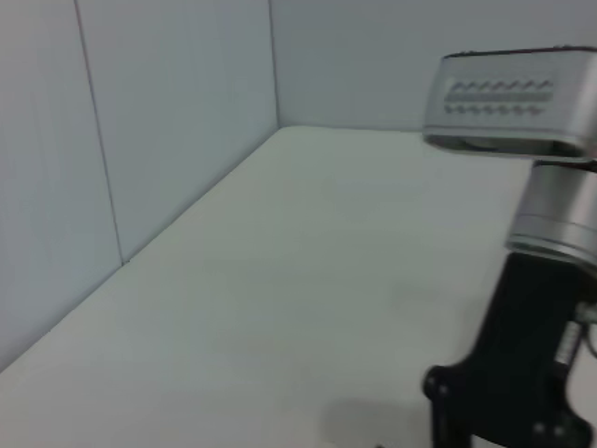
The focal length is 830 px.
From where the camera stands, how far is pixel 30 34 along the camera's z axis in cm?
61.3

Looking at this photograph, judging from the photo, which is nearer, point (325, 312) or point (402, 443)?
point (402, 443)

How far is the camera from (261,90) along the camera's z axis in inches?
40.05

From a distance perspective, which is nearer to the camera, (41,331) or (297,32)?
(41,331)

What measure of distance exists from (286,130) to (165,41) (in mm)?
308

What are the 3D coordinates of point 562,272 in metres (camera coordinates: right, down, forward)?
(0.124, 0.023, 0.405)

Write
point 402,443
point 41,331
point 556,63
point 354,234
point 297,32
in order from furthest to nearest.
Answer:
point 297,32
point 354,234
point 41,331
point 402,443
point 556,63

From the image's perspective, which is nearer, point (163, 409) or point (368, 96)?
point (163, 409)

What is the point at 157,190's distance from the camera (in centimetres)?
81.3

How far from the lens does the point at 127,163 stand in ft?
2.482

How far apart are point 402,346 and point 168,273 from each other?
0.770ft

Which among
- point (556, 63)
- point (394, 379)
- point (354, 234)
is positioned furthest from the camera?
point (354, 234)

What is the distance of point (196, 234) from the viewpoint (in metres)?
0.820

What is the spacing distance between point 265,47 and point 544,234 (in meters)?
0.661

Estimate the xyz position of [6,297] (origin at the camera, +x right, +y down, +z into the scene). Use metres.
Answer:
(-0.224, 0.056, 0.626)

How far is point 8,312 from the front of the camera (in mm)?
630

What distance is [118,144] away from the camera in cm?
73.8

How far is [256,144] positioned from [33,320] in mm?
439

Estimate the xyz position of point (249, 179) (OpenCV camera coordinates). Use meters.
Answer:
(-0.055, -0.050, 0.938)

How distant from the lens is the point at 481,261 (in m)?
0.741

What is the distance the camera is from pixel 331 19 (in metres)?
0.996

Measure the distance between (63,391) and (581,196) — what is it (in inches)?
15.14

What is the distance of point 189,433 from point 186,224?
0.325 metres
